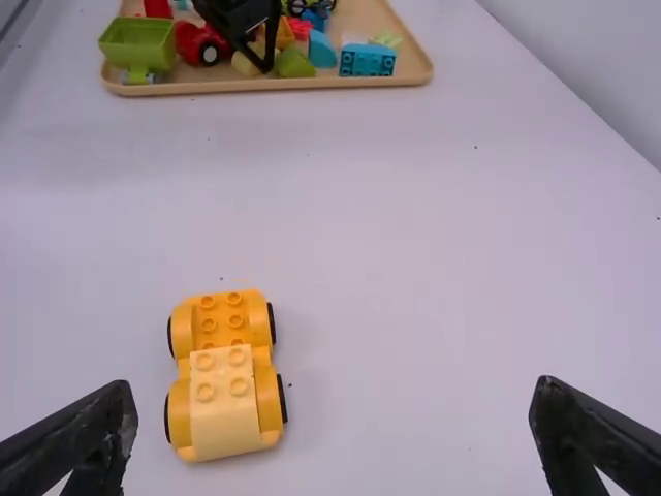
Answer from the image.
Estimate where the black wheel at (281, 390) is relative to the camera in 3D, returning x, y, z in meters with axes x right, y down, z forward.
(-0.027, 0.073, 0.216)
